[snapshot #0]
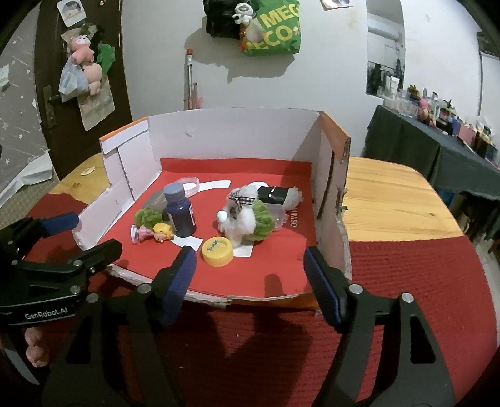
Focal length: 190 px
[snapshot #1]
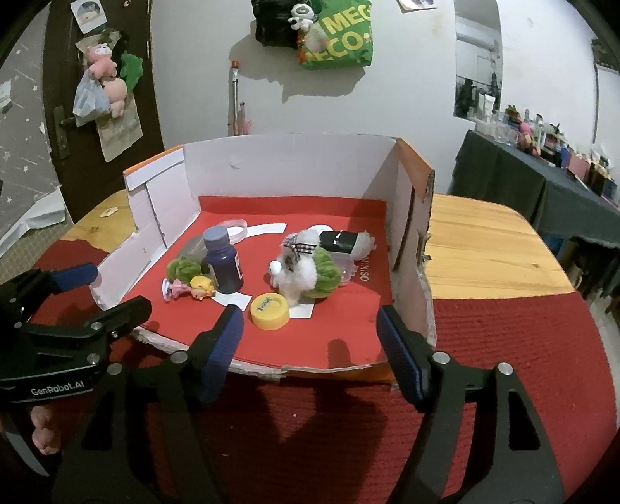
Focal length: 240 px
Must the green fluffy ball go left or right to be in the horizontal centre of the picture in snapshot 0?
right
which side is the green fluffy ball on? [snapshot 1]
left
